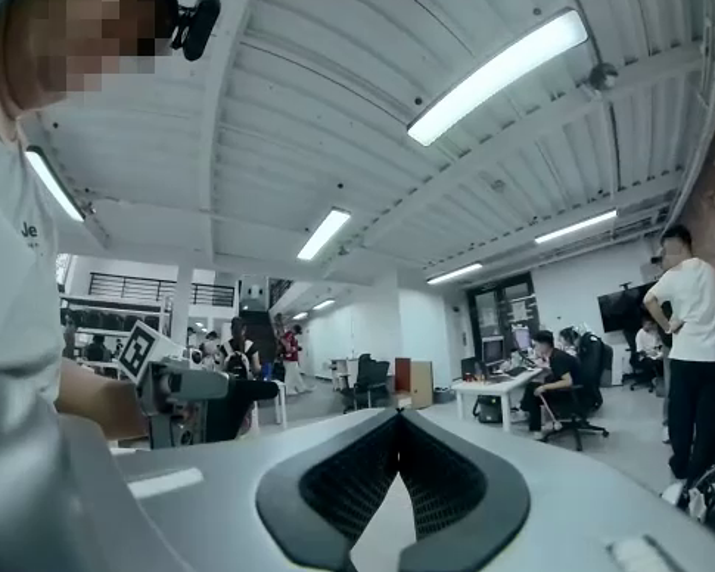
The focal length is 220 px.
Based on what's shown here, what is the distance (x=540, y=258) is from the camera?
12.115ft

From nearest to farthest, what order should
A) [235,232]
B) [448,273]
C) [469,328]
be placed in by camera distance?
1. [235,232]
2. [448,273]
3. [469,328]

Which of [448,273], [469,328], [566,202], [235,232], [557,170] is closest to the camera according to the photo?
[557,170]

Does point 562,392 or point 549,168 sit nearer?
point 562,392

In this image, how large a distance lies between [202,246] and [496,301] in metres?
5.907

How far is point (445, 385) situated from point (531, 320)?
236.6cm

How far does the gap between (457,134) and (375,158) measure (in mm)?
793

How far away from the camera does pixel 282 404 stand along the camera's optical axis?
3222 mm

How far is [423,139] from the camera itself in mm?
1320

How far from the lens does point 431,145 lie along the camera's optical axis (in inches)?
70.62

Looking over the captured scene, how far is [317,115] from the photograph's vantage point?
1573 millimetres

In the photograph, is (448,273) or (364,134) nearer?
(364,134)

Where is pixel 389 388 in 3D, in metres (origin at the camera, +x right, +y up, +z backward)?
(0.578, -1.971, -3.996)

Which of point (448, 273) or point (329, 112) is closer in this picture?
point (329, 112)

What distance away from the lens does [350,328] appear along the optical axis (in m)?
5.566

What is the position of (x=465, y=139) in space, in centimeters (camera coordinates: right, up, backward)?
(91.4, 135.3, -167.3)

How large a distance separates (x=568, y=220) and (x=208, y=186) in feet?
15.038

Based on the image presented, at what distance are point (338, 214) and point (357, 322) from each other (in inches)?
141.11

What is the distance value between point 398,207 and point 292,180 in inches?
49.43

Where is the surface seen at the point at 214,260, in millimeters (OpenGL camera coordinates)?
(-2573, 476, -3801)

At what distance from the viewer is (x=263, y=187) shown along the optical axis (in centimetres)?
238.3

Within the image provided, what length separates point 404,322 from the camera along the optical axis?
4.302 metres

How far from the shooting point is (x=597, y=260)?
9.410ft
